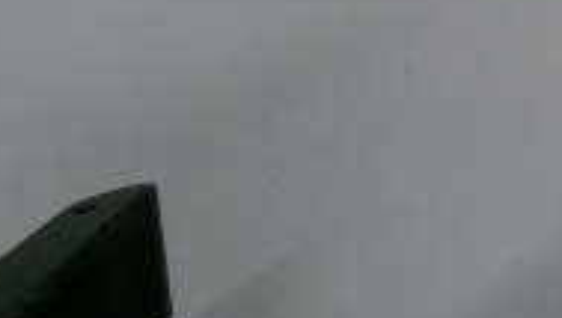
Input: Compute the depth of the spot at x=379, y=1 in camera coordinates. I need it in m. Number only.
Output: 0.156
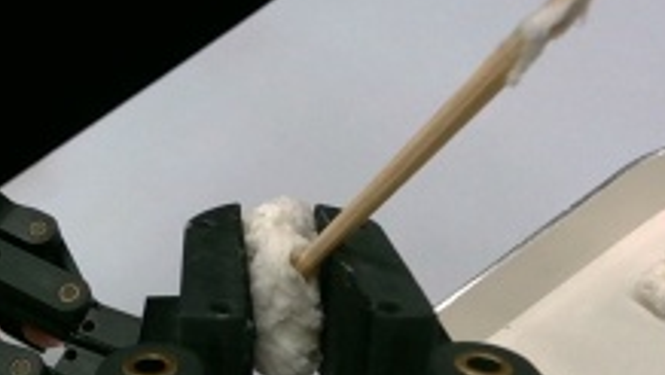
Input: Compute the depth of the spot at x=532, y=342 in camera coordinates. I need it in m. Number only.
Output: 0.208
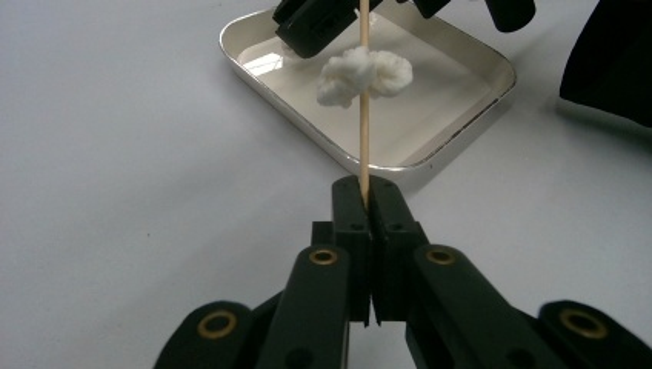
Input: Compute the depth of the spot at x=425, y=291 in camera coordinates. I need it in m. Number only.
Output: 0.061
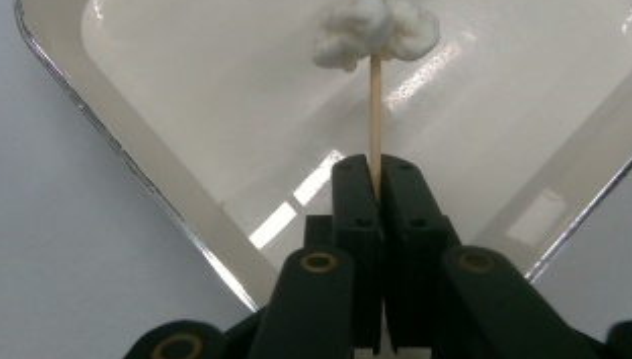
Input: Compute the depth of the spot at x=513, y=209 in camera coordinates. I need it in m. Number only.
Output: 0.114
